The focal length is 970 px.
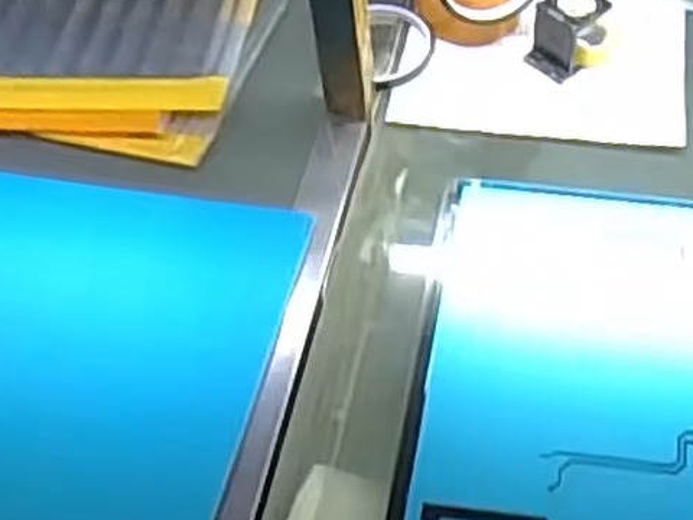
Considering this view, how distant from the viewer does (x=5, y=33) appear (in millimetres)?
776

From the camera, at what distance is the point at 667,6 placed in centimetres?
72.3

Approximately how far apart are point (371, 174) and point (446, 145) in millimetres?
60

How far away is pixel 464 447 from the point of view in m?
0.54

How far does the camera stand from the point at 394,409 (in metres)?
0.56

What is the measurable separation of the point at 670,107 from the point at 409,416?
11.93 inches

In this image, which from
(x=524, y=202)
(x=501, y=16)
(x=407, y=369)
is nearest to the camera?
(x=407, y=369)

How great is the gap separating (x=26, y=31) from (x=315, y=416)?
40.7 cm

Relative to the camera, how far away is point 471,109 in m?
0.70

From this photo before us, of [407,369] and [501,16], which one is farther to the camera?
[501,16]

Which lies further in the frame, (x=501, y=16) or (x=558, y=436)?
(x=501, y=16)

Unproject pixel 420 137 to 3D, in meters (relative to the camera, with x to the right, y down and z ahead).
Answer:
(0.054, -0.087, 0.690)

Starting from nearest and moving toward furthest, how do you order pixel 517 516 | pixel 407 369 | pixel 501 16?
pixel 517 516, pixel 407 369, pixel 501 16

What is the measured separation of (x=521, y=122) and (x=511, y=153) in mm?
30

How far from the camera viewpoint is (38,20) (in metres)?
0.78

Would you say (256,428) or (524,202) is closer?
(256,428)

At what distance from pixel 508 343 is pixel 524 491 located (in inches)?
3.57

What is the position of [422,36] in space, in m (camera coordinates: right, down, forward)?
(0.058, -0.172, 0.738)

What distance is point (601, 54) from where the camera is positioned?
70.9cm

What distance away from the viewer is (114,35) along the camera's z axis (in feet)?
2.52

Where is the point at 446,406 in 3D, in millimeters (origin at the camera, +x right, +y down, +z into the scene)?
(58, 82, 553)

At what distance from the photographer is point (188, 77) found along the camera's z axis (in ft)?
2.34

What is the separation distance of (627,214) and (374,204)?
0.553ft
